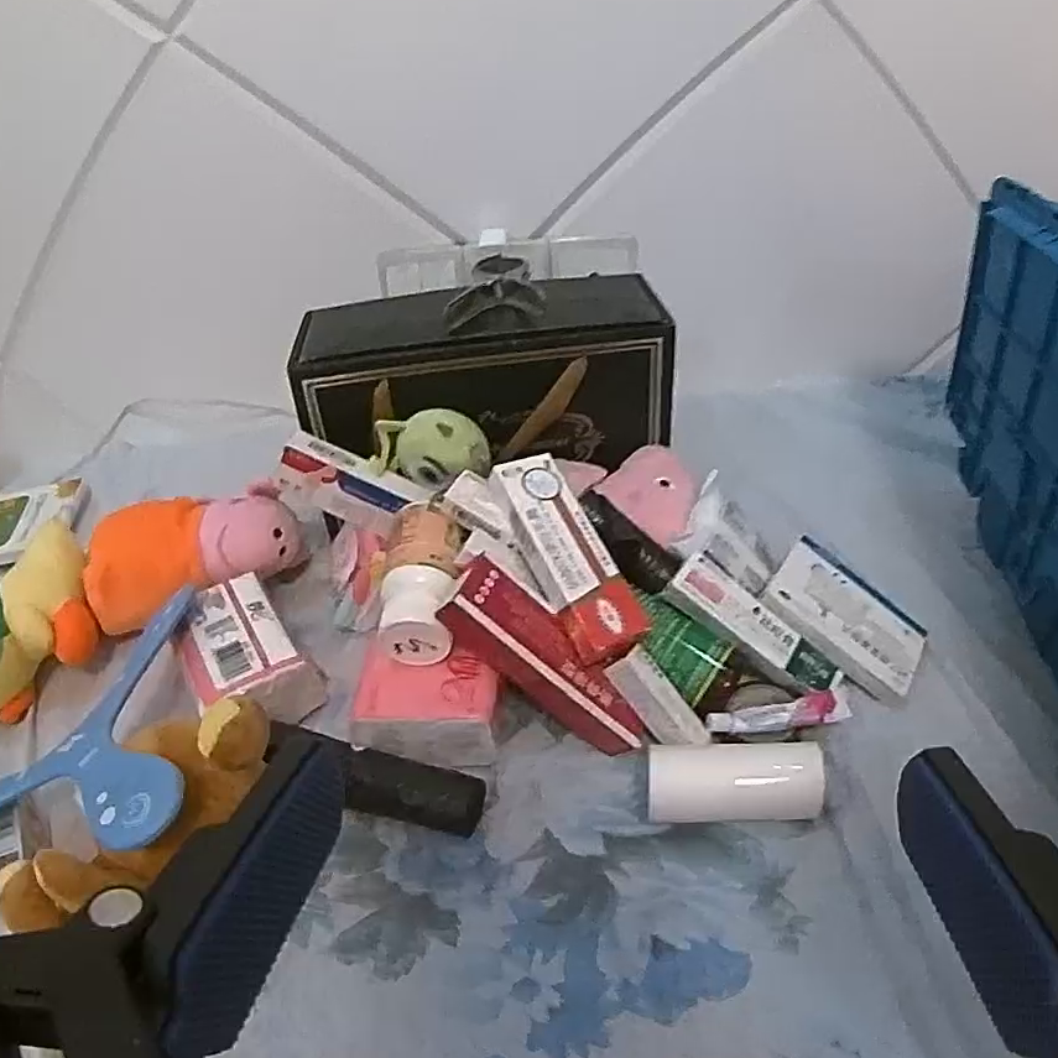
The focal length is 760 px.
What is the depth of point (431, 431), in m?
0.495
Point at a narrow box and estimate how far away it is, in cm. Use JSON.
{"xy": [564, 550], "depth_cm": 45.4}
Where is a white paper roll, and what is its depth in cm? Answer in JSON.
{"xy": [729, 778], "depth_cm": 41.3}
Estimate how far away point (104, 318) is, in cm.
59.0
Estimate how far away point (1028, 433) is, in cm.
40.2
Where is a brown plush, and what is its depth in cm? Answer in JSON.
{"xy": [220, 745], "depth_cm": 32.7}
